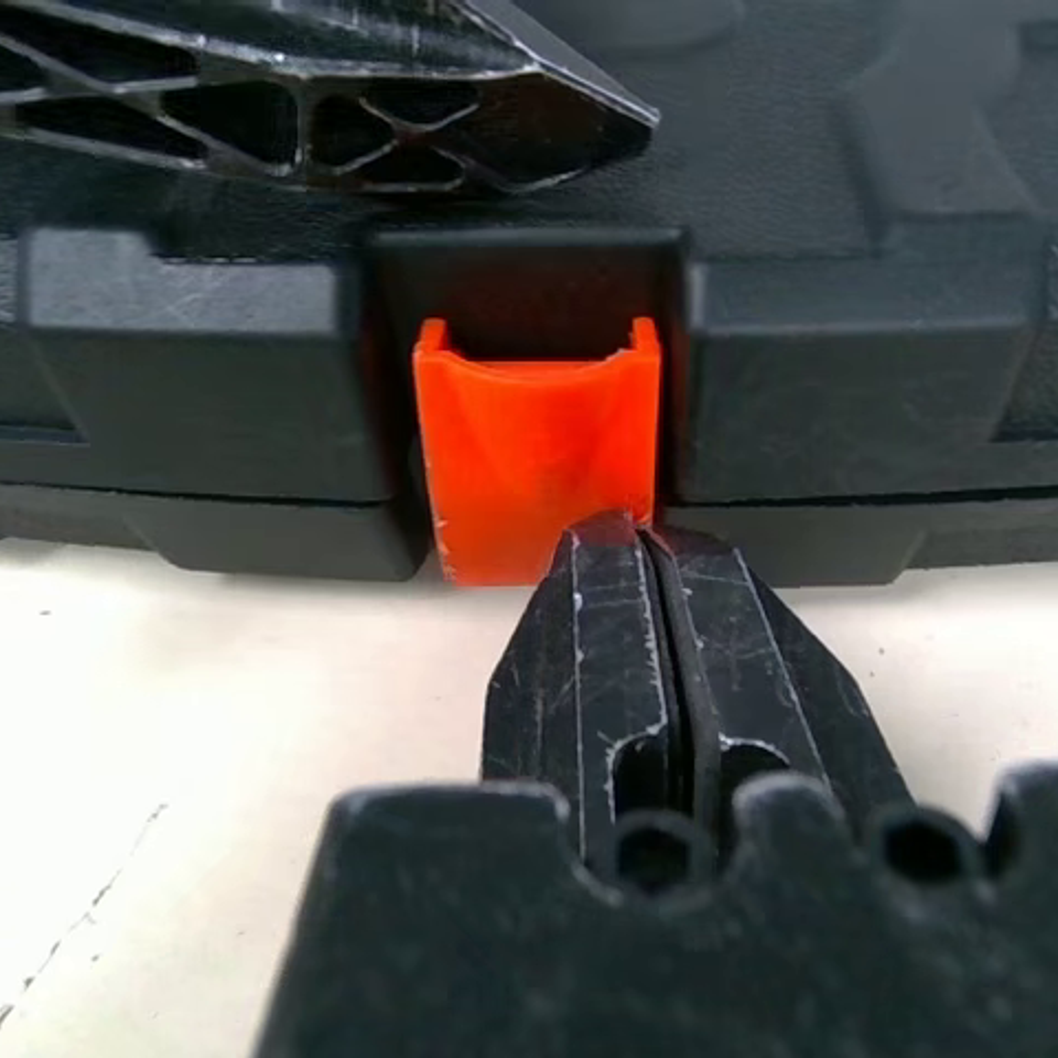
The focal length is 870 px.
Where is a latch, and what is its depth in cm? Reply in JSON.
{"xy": [538, 439], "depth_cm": 9.9}
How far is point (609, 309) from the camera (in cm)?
10.0
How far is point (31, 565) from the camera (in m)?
0.139
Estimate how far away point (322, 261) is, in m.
0.093
